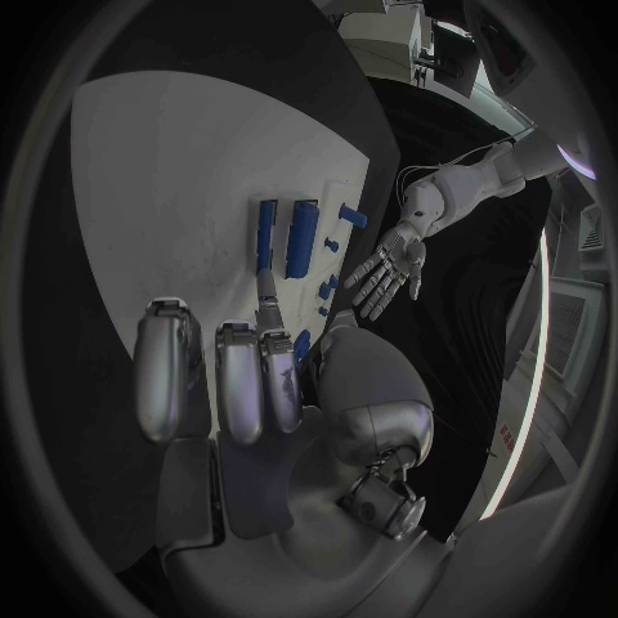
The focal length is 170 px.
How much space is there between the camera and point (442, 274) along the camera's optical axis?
0.643m

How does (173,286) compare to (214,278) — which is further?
(214,278)

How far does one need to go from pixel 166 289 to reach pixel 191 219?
0.156 ft

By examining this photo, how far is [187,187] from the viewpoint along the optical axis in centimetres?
9.5

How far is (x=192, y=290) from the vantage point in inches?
5.17

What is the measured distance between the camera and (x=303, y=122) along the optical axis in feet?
0.482

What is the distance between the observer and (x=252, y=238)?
6.53 inches

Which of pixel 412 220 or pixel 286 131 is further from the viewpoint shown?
pixel 412 220

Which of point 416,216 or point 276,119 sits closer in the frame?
point 276,119

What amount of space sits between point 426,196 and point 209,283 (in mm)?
464

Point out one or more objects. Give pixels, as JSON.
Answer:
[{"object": "cylinder", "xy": [301, 237]}]

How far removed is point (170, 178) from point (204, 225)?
0.041 meters

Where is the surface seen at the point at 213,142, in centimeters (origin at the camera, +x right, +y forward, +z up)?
(-6.7, 9.4, 9.7)

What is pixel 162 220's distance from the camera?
0.295ft

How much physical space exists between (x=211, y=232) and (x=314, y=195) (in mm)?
146

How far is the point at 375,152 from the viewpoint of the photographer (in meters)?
0.340

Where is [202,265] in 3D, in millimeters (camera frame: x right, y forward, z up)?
(-87, 132, 29)

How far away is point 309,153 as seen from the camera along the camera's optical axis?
0.573ft
